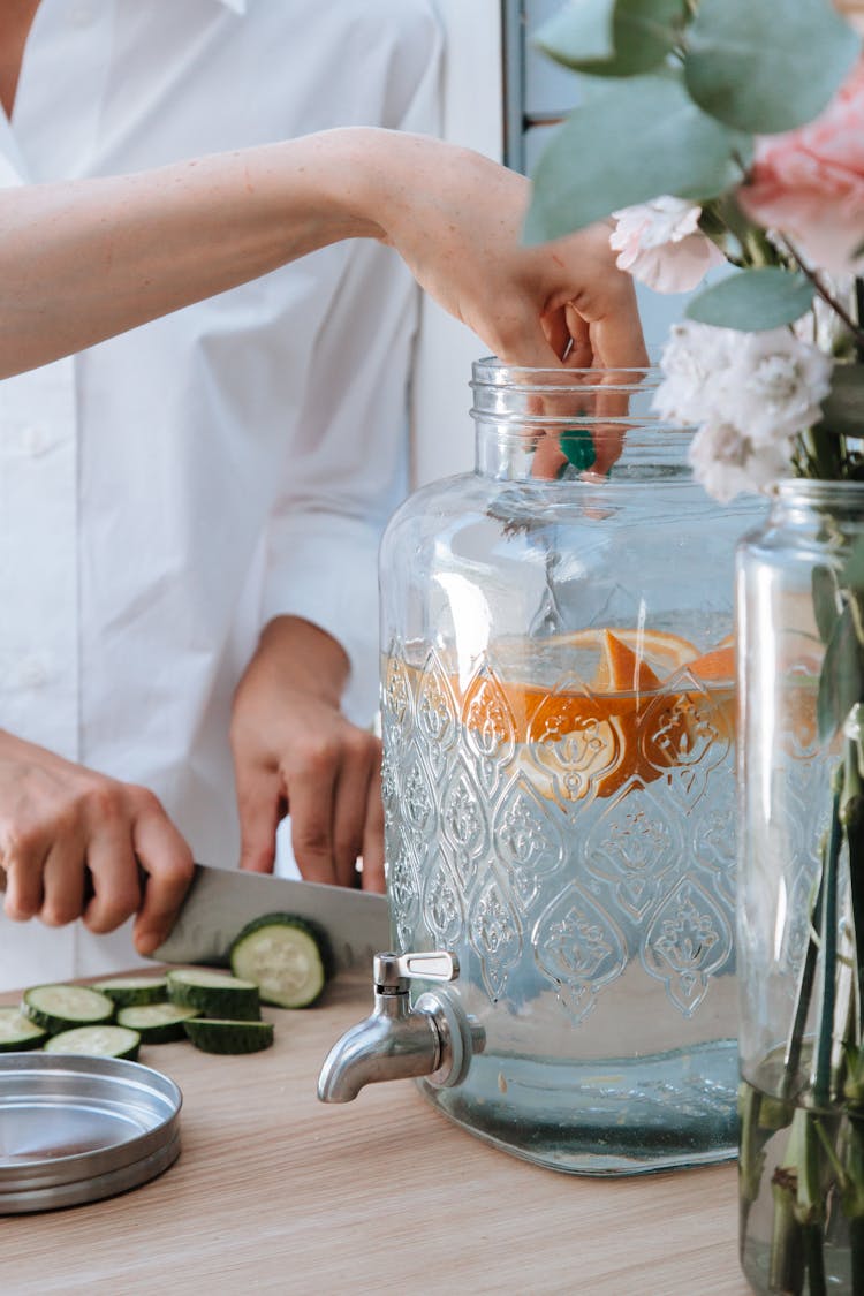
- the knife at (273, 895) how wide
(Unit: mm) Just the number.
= 46
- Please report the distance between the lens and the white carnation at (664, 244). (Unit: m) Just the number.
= 0.796
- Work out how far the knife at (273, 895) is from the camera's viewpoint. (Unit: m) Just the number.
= 1.135
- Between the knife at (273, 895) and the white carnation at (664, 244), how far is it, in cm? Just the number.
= 44.2
